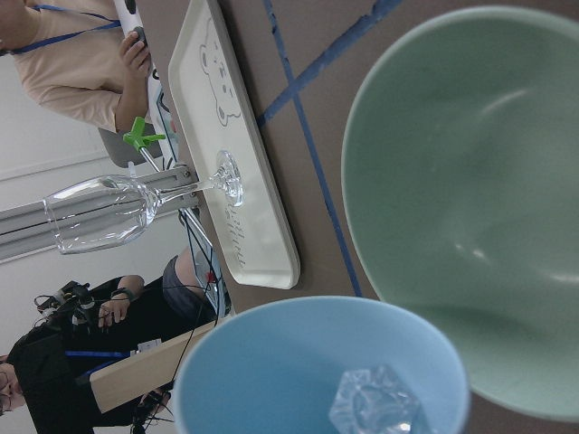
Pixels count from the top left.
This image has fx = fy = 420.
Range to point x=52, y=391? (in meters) I'd estimate 1.090 m.
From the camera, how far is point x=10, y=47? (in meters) Roughly 1.287 m.
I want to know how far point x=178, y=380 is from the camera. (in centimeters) Maybe 15.5 cm.
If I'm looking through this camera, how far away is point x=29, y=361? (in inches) Looks like 42.5 in.
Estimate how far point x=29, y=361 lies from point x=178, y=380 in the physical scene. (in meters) 1.159 m
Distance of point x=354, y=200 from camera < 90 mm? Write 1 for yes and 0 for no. 0
